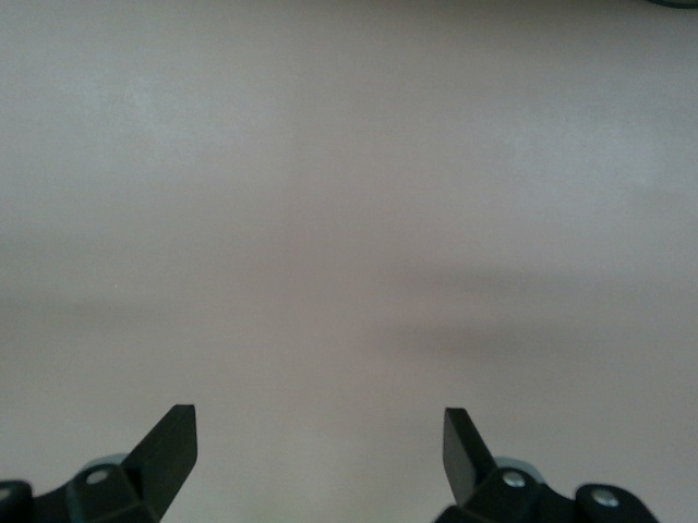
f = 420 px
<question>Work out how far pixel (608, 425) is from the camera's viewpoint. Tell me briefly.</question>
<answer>From where the picture was taken, pixel (608, 425) is about 63.8 centimetres away.</answer>
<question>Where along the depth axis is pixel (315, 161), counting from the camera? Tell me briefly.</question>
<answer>The depth of pixel (315, 161) is 54.7 centimetres.</answer>
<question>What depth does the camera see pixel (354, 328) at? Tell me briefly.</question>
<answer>The distance between the lens and pixel (354, 328) is 59.5 centimetres.</answer>
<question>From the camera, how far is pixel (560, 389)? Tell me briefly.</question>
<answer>Seen from the camera, pixel (560, 389) lies at a depth of 62.4 centimetres.</answer>
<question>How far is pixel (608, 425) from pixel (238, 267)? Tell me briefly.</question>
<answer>The real-world distance between pixel (608, 425) and pixel (238, 267) is approximately 60.0 centimetres.</answer>
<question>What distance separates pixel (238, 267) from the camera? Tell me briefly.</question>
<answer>From where the picture was taken, pixel (238, 267) is about 57.1 centimetres away.</answer>
